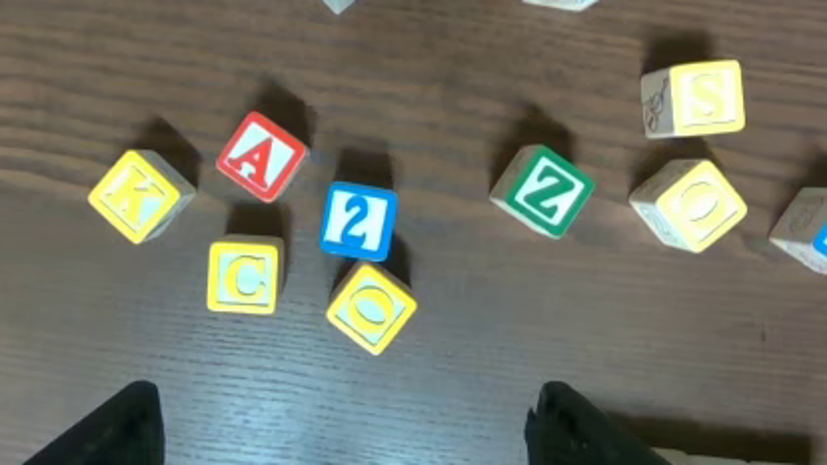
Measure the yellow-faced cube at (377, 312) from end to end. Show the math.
True size ~ 3.2 cm
Endpoints: (340, 285), (400, 328)
Apparent size = sqrt((400 - 340)**2 + (328 - 285)**2) = 74 px
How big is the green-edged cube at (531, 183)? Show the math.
True size ~ 3.5 cm
Endpoints: (507, 167), (576, 212)
Apparent size = sqrt((576 - 507)**2 + (212 - 167)**2) = 82 px
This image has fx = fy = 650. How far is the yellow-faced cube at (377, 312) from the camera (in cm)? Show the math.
Depth = focal length * true size / apparent size = 650 * 3.2 / 74 = 28.1 cm
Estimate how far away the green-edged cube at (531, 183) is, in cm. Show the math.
Depth = focal length * true size / apparent size = 650 * 3.5 / 82 = 27.7 cm
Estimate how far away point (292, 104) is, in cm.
30.7
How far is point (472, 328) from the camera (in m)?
0.309
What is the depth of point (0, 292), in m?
0.313
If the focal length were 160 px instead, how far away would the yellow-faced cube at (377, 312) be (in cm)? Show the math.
Depth = focal length * true size / apparent size = 160 * 3.2 / 74 = 6.9 cm
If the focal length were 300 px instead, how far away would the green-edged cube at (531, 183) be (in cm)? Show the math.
Depth = focal length * true size / apparent size = 300 * 3.5 / 82 = 12.8 cm
